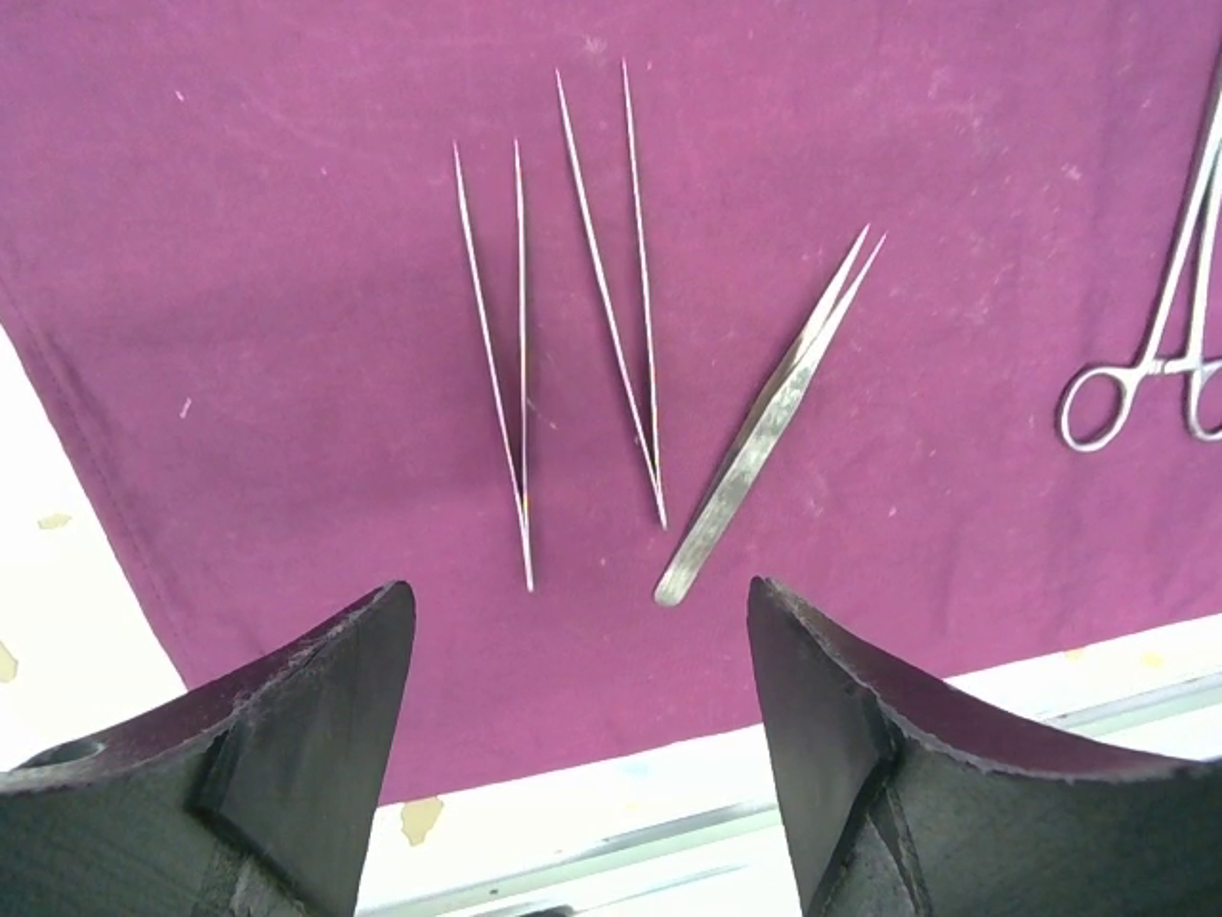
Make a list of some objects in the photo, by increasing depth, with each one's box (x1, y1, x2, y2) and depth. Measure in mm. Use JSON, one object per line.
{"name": "purple cloth", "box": [0, 0, 1222, 800], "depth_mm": 198}
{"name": "silver metal tweezers", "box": [655, 225, 886, 606], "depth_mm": 224}

